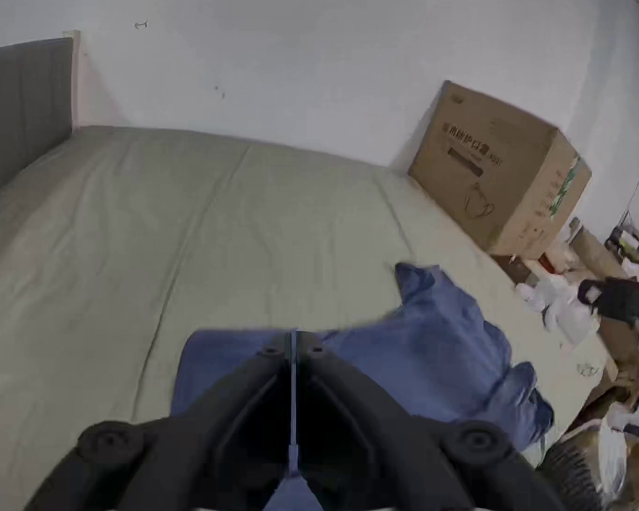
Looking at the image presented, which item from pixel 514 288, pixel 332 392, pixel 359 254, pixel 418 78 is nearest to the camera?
pixel 332 392

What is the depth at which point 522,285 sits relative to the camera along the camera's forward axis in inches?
26.96

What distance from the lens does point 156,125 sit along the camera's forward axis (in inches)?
30.67

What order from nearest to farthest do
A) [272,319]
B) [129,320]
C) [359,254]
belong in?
[129,320], [272,319], [359,254]

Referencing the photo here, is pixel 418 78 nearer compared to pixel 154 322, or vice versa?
pixel 154 322

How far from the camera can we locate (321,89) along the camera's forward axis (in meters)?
0.87

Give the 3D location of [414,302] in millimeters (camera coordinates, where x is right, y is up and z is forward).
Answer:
(182, -91, 489)

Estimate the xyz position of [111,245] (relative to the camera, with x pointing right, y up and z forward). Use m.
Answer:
(-0.349, 0.008, 0.356)

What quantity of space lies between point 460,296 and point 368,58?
0.89m

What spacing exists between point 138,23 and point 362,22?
2.642ft

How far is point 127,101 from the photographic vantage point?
67.5cm

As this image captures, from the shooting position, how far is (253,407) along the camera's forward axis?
0.222 feet

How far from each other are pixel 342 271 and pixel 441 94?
1034mm

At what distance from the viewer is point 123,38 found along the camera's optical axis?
1.689ft

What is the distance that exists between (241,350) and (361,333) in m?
0.19

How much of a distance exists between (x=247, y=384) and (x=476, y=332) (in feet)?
1.77

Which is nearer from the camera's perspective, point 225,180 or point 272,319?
point 272,319

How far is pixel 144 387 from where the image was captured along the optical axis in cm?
23.7

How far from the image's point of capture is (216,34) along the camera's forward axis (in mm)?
625

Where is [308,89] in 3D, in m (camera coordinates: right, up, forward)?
(-0.029, 0.615, 0.854)

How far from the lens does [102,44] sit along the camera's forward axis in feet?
1.61

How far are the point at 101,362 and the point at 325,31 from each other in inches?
42.60

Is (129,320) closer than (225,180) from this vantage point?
Yes
